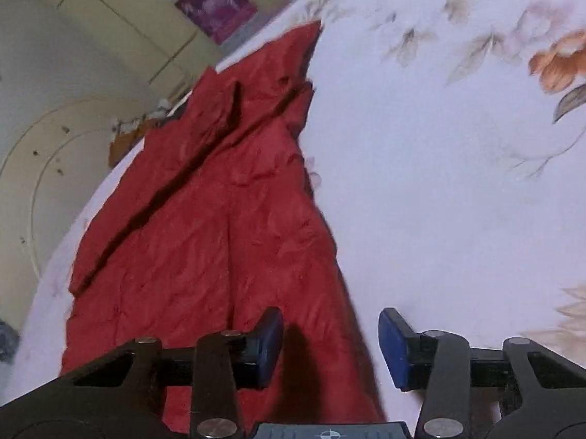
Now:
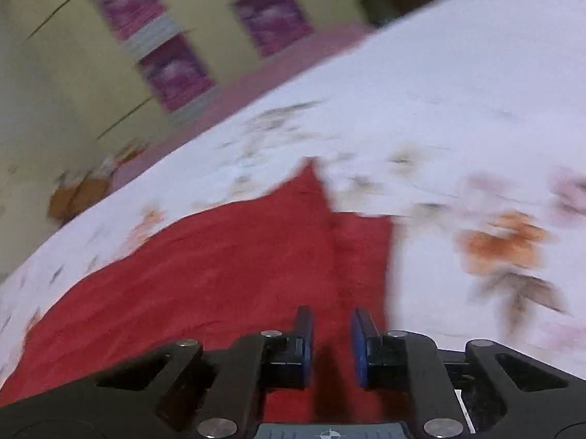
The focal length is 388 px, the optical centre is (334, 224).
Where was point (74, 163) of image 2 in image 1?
[128, 111]
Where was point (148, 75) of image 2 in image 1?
[188, 14]
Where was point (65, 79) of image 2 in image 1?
[105, 35]
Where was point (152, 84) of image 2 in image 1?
[193, 22]
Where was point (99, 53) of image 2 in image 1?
[134, 3]
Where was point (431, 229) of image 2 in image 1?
[492, 60]
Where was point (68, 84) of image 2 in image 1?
[109, 39]
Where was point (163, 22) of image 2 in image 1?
out of view
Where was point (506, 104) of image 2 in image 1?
out of view
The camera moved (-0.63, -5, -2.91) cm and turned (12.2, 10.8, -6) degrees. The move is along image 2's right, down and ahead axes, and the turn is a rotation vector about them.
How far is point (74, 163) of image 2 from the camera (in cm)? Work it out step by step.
Match in image 1: (128, 111)
Lens distortion: too large to triangulate
Estimated depth ≈ 200.7 cm
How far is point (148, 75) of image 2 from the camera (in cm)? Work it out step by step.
Match in image 1: (188, 14)
Lens distortion: too large to triangulate
Estimated depth ≈ 223.6 cm
